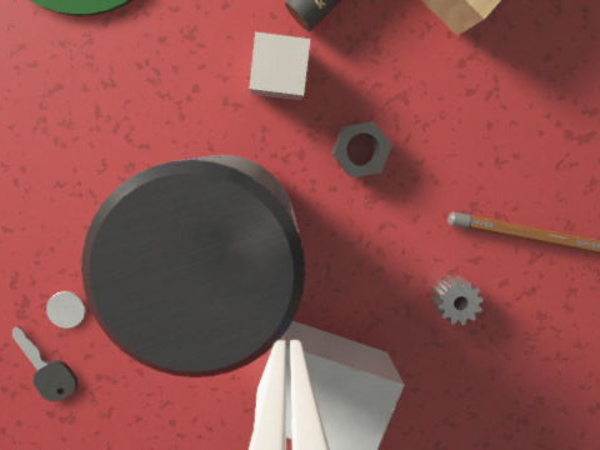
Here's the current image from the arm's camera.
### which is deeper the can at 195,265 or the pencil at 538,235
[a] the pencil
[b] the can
a

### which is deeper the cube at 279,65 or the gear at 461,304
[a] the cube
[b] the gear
b

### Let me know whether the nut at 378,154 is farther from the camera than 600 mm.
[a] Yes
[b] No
b

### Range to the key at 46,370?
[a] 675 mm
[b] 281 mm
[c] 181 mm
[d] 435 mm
b

